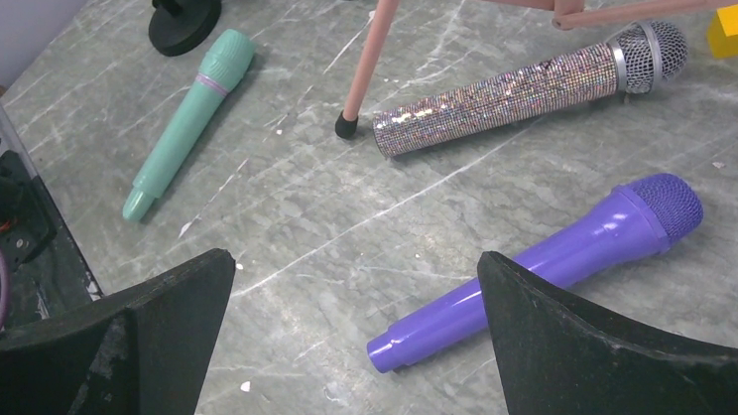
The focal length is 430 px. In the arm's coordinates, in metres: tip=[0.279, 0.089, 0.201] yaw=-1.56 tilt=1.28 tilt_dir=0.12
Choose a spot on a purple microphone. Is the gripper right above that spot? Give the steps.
Purple microphone: pixel (649, 213)
Spot straight below the gripper: (448, 321)
Gap right in the picture ≈ 0.129 m
Gap up in the picture ≈ 0.054 m
Picture right, in the arm's axes = (cos(yaw), sin(yaw)) = (cos(-1.56), sin(-1.56)) = (0.011, -1.000)
Picture up, in the arm's axes = (-sin(yaw), cos(yaw)) = (1.000, 0.011)
Move = gap right × picture right + gap up × picture up = 0.129 × (0.011, -1.000) + 0.054 × (1.000, 0.011) = (0.055, -0.128) m
Goal = tip + move = (0.279, 0.089) + (0.055, -0.128) = (0.334, -0.039) m
Distance to move = √(0.055² + (-0.128)²) = 0.139 m
Lined up (within 0.02 m)? 0.139 ≥ 0.02, so no
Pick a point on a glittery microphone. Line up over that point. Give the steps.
Glittery microphone: pixel (625, 64)
Spot straight below the gripper: (448, 321)
Gap right in the picture ≈ 0.139 m
Gap up in the picture ≈ 0.166 m
Picture right, in the arm's axes = (cos(yaw), sin(yaw)) = (cos(-1.56), sin(-1.56)) = (0.011, -1.000)
Picture up, in the arm's axes = (-sin(yaw), cos(yaw)) = (1.000, 0.011)
Move = gap right × picture right + gap up × picture up = 0.139 × (0.011, -1.000) + 0.166 × (1.000, 0.011) = (0.168, -0.137) m
Goal = tip + move = (0.279, 0.089) + (0.168, -0.137) = (0.447, -0.048) m
Distance to move = √(0.168² + (-0.137)²) = 0.217 m
Lined up already (within 0.02 m)? 0.217 ≥ 0.02, so no
